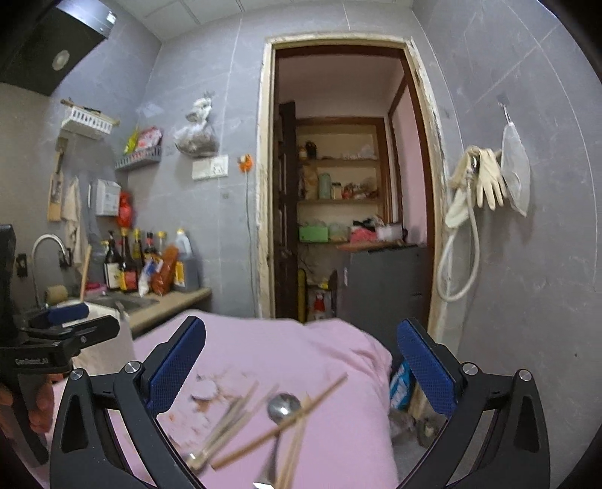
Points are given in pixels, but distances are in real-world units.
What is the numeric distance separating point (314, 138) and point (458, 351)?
7.065 feet

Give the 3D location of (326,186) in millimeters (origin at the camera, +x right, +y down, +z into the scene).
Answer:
(256, -610, 2107)

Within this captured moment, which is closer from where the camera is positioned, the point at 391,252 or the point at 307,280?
the point at 391,252

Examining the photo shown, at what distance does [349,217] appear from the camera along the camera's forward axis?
84.27 inches

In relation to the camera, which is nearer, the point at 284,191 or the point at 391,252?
the point at 391,252

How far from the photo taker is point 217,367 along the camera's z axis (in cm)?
34.5

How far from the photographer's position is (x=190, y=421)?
21.0cm

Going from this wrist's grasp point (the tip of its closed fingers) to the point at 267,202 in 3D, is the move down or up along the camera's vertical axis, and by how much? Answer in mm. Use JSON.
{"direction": "up", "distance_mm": 226}

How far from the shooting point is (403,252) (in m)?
1.173

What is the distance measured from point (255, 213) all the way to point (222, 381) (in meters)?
0.666

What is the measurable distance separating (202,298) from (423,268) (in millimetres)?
1148

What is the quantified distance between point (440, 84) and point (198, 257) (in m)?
1.341

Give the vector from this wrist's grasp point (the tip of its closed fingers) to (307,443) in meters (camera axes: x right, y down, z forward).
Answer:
(0.008, 0.174, 0.059)

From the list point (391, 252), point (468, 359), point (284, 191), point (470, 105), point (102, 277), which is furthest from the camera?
point (284, 191)

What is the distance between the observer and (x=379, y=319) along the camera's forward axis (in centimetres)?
120.4

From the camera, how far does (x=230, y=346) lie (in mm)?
425

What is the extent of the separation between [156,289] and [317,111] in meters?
2.075

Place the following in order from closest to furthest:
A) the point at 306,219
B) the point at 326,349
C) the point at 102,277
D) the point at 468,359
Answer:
the point at 326,349, the point at 468,359, the point at 102,277, the point at 306,219

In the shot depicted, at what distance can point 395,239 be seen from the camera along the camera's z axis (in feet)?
4.778

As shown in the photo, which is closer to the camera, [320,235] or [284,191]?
[284,191]

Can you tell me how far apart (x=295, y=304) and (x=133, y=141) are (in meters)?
1.526

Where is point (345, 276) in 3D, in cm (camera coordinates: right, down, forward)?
(26.9, 14.5, 132.2)

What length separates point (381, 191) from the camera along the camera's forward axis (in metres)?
2.001

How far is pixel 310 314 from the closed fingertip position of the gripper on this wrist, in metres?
1.808

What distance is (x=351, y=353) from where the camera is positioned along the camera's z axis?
36.6cm

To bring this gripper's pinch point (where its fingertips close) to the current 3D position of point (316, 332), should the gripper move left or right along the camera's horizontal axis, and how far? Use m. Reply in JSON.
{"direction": "right", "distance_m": 0.037}

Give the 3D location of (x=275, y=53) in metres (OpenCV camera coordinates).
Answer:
(-0.119, -1.018, 0.866)
